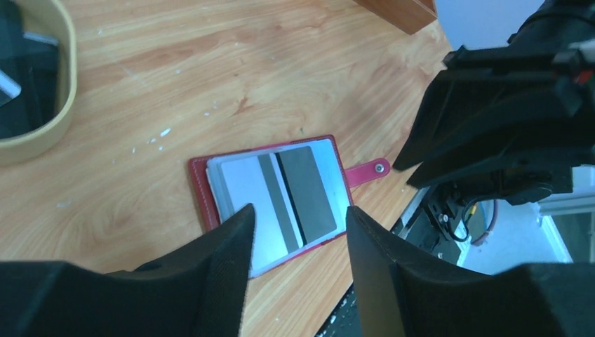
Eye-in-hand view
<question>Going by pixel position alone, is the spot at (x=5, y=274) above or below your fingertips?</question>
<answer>below</answer>
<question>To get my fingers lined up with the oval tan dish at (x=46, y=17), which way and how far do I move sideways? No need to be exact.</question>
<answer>0.15 metres left</answer>
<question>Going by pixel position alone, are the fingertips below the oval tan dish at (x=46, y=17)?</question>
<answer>yes</answer>
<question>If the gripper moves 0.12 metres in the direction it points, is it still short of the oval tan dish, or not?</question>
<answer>no</answer>
